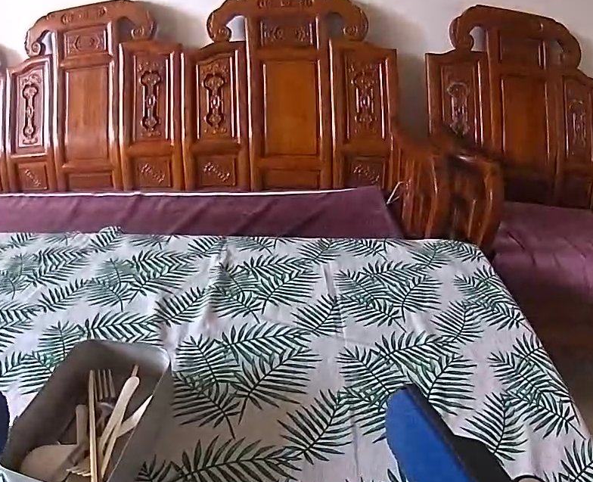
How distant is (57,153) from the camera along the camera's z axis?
58.12 inches

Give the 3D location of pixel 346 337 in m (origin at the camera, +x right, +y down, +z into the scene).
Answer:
(0.068, 0.126, 0.605)

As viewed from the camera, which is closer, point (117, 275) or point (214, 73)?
point (117, 275)

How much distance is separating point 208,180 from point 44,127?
644 millimetres

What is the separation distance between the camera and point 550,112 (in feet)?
4.57

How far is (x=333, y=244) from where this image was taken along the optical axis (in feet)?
2.82

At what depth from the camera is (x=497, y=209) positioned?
3.031 ft

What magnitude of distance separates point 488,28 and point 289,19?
66.6 cm

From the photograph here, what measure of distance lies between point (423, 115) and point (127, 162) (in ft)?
3.30

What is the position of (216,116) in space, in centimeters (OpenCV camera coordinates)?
(-24.6, -39.9, 144.4)

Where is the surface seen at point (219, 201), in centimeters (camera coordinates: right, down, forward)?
(-22.5, -11.7, 136.3)

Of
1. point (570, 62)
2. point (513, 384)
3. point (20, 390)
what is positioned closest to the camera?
point (20, 390)

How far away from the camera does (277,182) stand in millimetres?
1480

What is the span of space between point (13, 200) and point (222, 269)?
108.5 centimetres

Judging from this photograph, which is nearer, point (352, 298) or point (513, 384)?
point (513, 384)

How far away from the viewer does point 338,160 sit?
1.46 metres

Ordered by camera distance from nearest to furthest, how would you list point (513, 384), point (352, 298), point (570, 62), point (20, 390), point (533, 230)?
point (20, 390), point (513, 384), point (352, 298), point (533, 230), point (570, 62)

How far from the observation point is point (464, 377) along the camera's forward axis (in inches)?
21.00

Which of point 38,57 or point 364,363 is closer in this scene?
point 364,363

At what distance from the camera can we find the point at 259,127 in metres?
1.45

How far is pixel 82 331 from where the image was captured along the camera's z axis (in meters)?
0.59

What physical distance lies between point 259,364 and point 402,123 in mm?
1166

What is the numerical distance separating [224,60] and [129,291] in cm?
98.2
